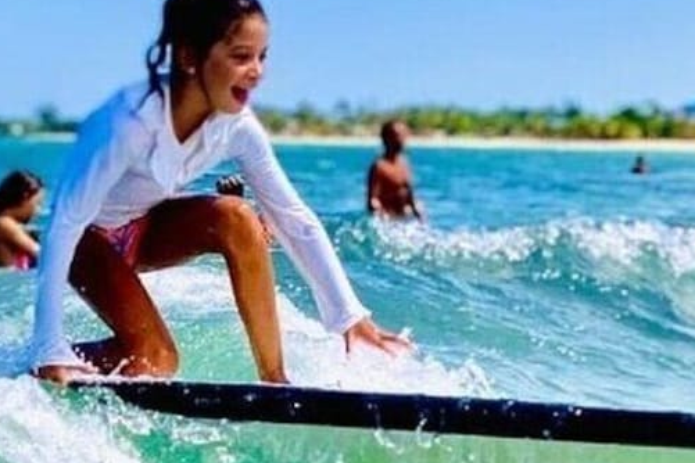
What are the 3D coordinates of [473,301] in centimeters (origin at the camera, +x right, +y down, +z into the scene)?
(70, 39, 979)

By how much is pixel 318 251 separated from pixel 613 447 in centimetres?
116

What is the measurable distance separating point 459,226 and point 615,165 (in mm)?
53138

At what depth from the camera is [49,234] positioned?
4.96 m

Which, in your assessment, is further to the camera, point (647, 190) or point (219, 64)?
point (647, 190)

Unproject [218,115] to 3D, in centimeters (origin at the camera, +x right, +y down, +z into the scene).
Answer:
(-37, -33, 501)

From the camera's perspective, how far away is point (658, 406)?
7.71 meters

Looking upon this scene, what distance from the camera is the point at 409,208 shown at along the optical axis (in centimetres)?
1613

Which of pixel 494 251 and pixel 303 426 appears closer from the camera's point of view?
pixel 303 426

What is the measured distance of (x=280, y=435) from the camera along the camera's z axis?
484 cm

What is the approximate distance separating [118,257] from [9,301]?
362 cm

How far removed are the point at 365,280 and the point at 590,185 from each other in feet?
126

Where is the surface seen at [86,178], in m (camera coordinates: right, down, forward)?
(-0.73, -0.15, 4.89)

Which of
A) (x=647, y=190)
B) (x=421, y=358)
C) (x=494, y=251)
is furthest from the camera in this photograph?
(x=647, y=190)

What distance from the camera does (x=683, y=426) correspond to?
457 centimetres

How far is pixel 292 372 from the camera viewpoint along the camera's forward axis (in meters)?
6.11

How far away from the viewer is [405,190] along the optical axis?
16.2m

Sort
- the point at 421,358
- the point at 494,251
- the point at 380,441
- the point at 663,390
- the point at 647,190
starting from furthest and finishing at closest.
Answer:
the point at 647,190
the point at 494,251
the point at 663,390
the point at 421,358
the point at 380,441

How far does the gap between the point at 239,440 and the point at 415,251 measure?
322 inches

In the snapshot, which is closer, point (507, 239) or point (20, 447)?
point (20, 447)

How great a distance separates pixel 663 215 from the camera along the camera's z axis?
24809mm

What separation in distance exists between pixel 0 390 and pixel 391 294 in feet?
15.6

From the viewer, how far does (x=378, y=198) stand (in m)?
16.0
